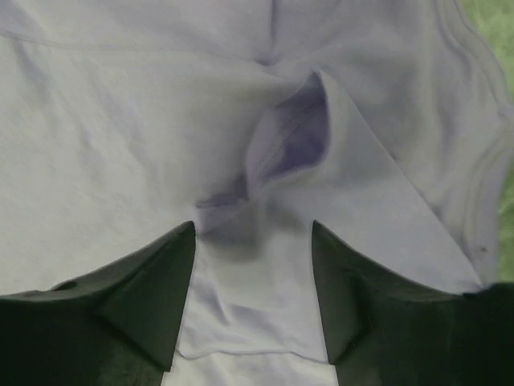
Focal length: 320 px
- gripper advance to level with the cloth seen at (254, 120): 5.7 cm
